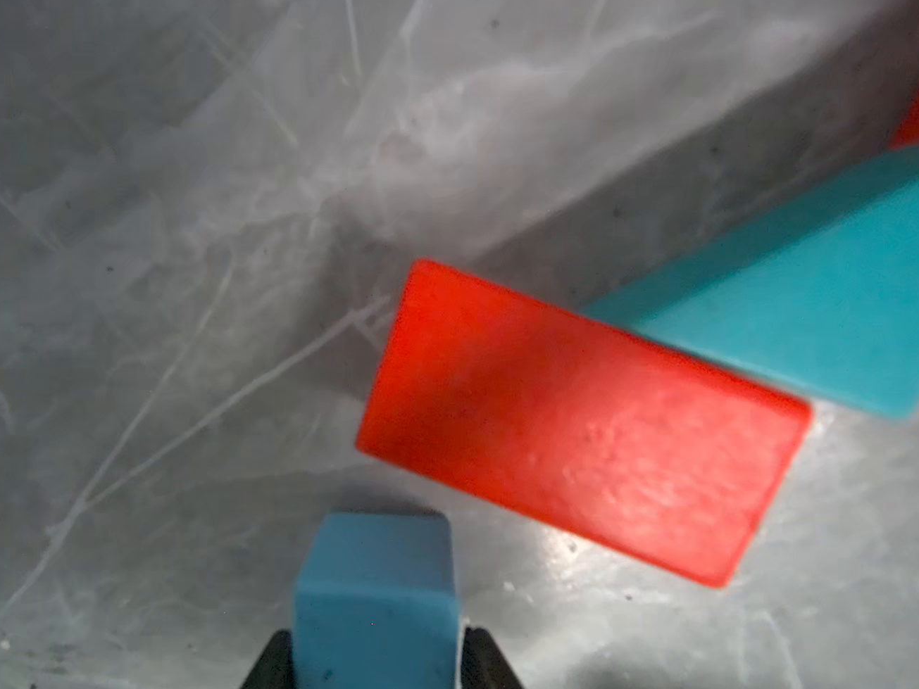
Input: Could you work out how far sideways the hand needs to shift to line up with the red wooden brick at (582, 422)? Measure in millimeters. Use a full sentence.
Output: To be in line with the red wooden brick at (582, 422), the fingertips should slide 27 mm to the right.
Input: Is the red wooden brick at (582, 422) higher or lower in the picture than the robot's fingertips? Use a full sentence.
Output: In the picture, the red wooden brick at (582, 422) appears higher than the robot's fingertips.
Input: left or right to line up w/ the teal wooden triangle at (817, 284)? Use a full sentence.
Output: To reach the teal wooden triangle at (817, 284), the hand has to go right.
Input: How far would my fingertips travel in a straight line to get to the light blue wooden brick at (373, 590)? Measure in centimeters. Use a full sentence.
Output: The gap from the gripper tips to the light blue wooden brick at (373, 590) is around 2.5 cm.
